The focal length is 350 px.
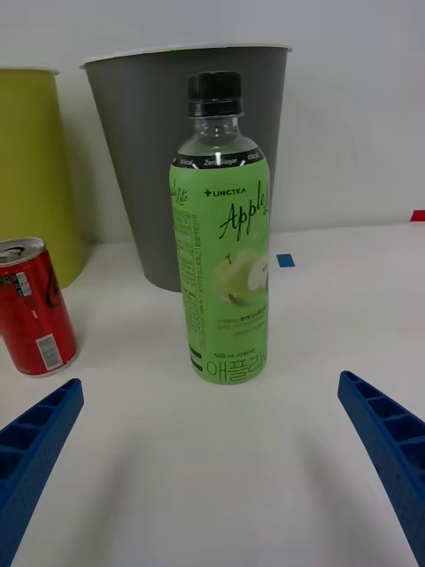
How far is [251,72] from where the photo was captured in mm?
280

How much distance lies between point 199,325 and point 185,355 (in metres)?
0.066

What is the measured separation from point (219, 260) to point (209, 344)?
6.9cm

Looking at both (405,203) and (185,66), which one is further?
(405,203)

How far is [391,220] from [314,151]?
0.560 feet

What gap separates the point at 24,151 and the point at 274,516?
0.365m

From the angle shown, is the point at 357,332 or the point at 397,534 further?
the point at 357,332

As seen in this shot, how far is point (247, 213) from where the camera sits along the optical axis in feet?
0.656

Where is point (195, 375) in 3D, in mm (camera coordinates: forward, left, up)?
(280, 13, -73)

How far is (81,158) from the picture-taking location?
0.474 meters

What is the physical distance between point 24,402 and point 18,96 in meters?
0.270

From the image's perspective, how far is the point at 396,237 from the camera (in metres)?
0.490

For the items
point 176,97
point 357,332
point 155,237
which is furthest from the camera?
point 155,237

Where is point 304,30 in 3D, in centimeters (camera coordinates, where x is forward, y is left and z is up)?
(40.2, -10.9, 29.7)

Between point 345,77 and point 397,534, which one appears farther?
point 345,77

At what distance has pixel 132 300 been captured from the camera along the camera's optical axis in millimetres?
384

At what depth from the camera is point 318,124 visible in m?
0.459

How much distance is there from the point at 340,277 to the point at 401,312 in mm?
82

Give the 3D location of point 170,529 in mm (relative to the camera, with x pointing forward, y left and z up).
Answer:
(181, 21, -129)

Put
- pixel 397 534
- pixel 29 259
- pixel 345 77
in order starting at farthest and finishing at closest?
pixel 345 77 → pixel 29 259 → pixel 397 534

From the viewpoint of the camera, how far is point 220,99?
18.1cm

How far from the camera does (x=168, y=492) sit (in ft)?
0.650

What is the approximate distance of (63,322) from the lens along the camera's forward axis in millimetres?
284
